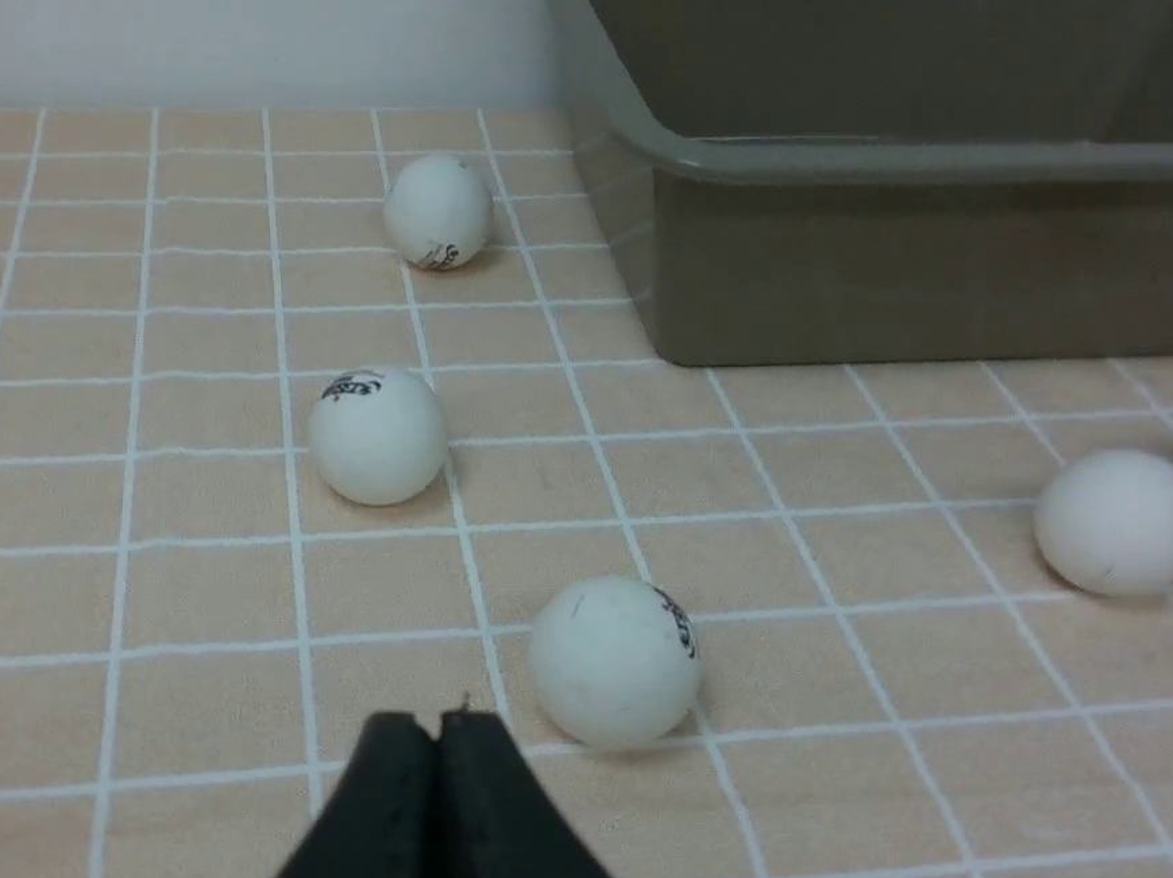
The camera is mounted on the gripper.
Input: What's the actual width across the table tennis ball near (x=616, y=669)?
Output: 3.8 cm.
